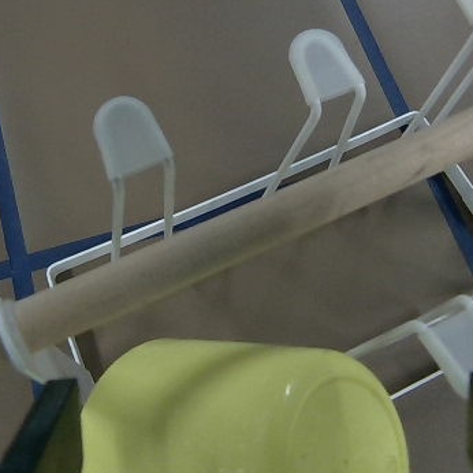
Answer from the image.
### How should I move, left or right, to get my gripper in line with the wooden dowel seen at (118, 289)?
left

